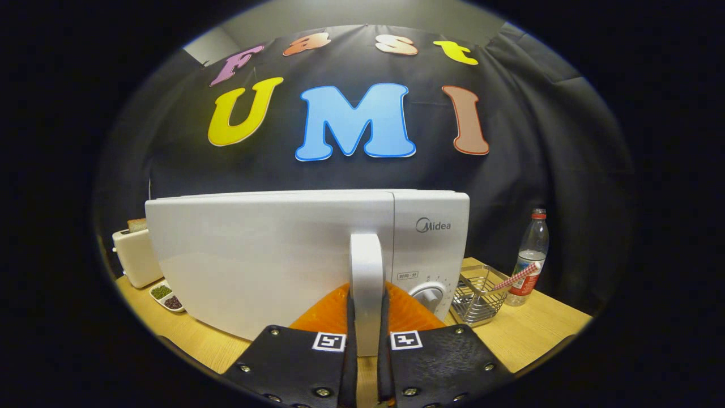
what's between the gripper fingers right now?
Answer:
The gripper fingers are around the white vertical door handle.
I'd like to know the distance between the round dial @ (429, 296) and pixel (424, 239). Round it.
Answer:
6cm
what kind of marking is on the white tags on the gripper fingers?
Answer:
They have black-and-white square fiducial-style patterns.
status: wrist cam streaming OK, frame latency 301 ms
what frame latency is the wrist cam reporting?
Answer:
The wrist cam reports a frame latency of 301 ms.
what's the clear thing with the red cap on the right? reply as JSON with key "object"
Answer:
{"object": "bottle"}
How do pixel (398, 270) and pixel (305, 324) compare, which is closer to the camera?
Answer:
Pixel (305, 324)
